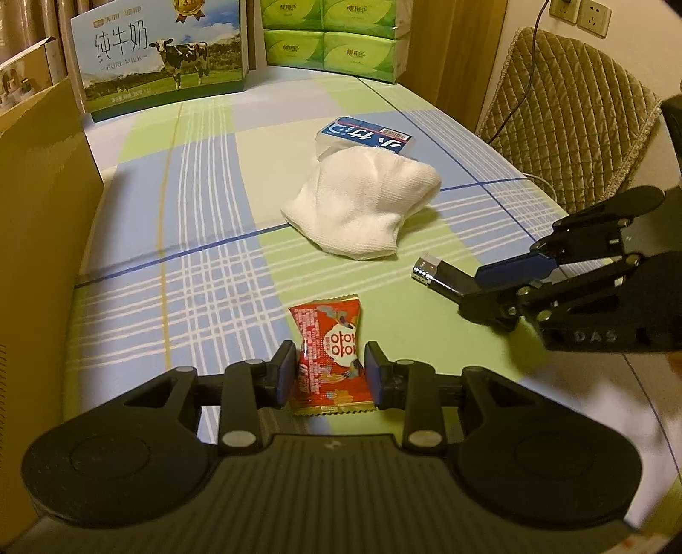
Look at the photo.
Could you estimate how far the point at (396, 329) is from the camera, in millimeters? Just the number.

186

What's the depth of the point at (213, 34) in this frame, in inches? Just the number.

13.4

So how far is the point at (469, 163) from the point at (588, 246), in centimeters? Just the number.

20.3

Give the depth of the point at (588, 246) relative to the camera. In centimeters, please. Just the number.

14.4

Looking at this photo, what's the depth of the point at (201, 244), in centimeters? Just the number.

22.1

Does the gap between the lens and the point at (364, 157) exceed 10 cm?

yes

